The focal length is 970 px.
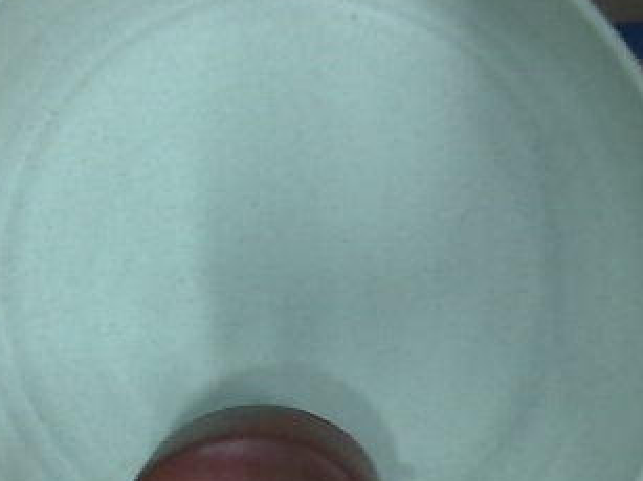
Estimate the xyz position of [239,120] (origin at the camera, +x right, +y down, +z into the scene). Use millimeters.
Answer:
(-21, -32, 257)

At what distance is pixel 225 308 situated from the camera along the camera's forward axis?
0.258 metres

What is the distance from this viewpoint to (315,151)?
25.7 cm

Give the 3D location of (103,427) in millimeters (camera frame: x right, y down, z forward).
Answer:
(-58, 50, 257)

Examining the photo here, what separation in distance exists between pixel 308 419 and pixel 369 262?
0.147 ft

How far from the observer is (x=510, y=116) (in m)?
0.254

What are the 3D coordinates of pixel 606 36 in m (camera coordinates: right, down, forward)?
(0.068, -0.049, 0.232)

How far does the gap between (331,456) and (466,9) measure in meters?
0.118

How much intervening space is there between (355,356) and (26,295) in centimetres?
8.8

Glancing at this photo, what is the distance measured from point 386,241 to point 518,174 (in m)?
0.039

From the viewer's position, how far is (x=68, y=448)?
0.838ft

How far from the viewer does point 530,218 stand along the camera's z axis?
25.6 centimetres

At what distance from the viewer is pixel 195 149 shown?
257 millimetres

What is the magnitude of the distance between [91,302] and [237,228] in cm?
4.3

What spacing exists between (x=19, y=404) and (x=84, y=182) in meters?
0.060

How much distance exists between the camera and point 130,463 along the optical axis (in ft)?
0.844

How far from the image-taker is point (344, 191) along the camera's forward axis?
257mm

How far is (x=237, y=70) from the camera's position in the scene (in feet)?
0.840
